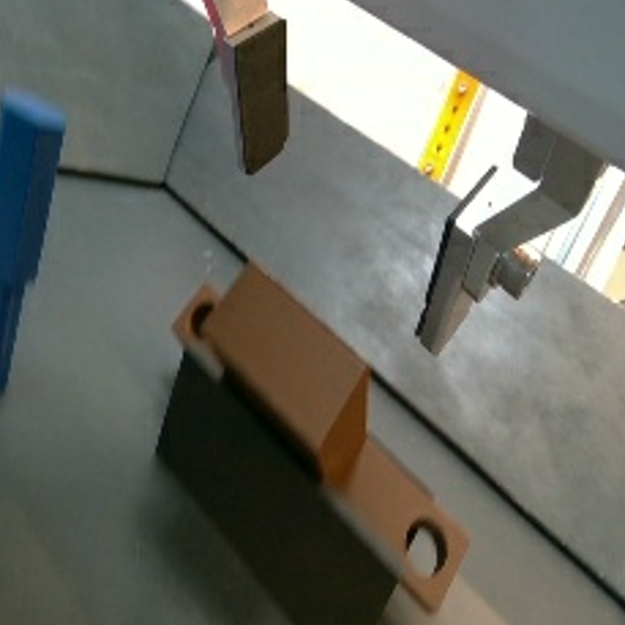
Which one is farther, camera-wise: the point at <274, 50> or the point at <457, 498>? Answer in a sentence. When the point at <274, 50> and the point at <457, 498> are compared by camera distance, the farther is the point at <457, 498>.
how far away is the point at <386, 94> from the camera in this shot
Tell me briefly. The camera depth at the point at <386, 94> is 58.2 centimetres.
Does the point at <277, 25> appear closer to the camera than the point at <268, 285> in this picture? yes
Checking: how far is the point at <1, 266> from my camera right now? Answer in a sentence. From the lens, the point at <1, 266> is about 17.1 centimetres away.
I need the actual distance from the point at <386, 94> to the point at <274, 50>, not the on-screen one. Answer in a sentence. As the crow flies, the point at <386, 94> to the point at <274, 50> is 48.2 centimetres.
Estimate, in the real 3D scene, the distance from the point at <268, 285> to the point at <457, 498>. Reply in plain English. Straight-line distance, the point at <268, 285> to the point at <457, 498>: 23.1 centimetres.
